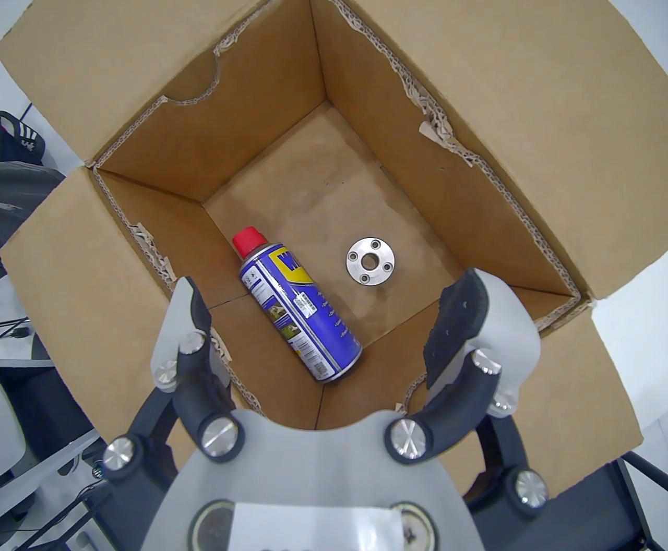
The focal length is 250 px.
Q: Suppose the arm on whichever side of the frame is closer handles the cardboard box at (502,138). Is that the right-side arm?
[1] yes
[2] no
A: [1]
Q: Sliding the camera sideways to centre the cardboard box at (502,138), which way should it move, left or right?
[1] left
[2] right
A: [2]
